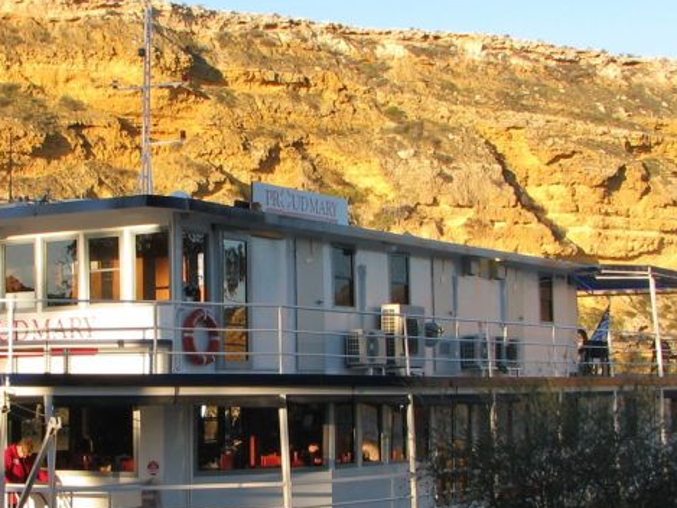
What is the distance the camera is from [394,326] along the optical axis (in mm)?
19274

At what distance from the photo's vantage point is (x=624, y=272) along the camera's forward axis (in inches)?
963

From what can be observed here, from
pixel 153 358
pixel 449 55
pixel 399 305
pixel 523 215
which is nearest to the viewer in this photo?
pixel 153 358

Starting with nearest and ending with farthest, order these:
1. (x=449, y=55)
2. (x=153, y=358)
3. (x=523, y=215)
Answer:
(x=153, y=358)
(x=523, y=215)
(x=449, y=55)

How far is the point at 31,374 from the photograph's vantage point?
553 inches

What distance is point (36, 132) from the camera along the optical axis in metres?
52.0

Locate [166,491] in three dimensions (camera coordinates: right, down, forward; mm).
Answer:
(-1975, 2743, 15549)

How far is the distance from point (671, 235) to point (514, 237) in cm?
1269

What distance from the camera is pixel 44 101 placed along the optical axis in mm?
56219

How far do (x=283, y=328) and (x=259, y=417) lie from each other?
1.17 metres

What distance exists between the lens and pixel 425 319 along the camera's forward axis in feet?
63.6

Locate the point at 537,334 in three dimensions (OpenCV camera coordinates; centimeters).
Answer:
(343, 140, 2407)

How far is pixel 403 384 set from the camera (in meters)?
17.3

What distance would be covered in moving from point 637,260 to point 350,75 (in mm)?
16308

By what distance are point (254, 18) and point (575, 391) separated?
5851 centimetres

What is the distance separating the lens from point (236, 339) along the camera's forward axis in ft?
55.4

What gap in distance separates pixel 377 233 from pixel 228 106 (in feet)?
138

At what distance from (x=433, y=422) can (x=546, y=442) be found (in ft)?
23.0

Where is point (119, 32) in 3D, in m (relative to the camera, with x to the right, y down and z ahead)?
(-9.84, -9.96, 61.05)

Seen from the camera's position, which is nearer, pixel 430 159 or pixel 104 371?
pixel 104 371

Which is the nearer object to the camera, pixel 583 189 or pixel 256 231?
pixel 256 231

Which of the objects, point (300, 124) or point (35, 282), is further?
point (300, 124)

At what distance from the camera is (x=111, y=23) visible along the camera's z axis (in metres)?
61.8
